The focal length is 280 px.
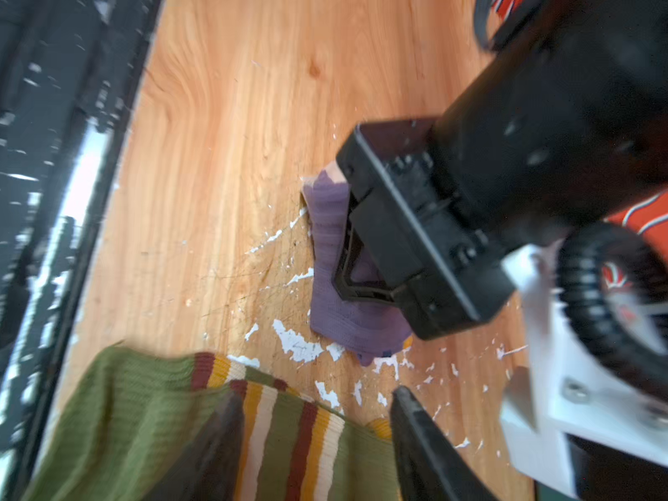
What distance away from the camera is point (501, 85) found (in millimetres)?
78

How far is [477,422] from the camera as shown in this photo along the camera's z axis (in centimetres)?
25.7

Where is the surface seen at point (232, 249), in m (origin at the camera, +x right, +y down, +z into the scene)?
(-0.063, -0.001, 0.169)

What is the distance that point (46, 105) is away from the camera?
13.3cm

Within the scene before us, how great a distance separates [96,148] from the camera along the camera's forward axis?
0.14 metres

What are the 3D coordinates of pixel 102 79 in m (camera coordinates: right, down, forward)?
(-0.132, -0.091, 0.150)

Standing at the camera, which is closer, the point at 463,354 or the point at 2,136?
the point at 2,136

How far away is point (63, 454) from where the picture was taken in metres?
0.10

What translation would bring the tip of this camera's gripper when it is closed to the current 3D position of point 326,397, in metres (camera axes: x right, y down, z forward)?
(0.001, 0.040, 0.087)

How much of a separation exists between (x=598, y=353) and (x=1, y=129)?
240 millimetres

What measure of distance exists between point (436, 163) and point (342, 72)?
0.696 feet

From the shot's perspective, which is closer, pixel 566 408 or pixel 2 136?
pixel 566 408

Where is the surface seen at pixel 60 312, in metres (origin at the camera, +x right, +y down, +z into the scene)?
(-0.125, 0.026, 0.122)

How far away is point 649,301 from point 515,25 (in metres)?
0.08

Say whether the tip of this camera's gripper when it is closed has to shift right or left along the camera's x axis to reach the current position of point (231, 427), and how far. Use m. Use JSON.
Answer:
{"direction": "left", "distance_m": 0.023}

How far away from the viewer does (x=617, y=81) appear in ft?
0.20

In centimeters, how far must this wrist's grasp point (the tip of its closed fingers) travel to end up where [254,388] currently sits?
6.9

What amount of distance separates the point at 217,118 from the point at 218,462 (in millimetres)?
179

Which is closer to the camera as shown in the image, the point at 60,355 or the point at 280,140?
the point at 60,355

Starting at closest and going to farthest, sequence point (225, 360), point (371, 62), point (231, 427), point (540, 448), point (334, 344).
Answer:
point (231, 427)
point (540, 448)
point (225, 360)
point (334, 344)
point (371, 62)

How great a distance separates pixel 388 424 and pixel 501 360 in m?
0.17

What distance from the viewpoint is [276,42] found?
0.22 metres

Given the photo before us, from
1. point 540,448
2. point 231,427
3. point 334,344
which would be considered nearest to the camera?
point 231,427

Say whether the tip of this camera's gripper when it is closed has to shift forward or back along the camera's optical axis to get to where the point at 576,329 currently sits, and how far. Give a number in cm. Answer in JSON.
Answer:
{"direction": "back", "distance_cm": 2.1}

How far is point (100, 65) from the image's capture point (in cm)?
15.0

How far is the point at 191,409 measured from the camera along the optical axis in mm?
126

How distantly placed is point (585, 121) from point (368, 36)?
29.6 cm
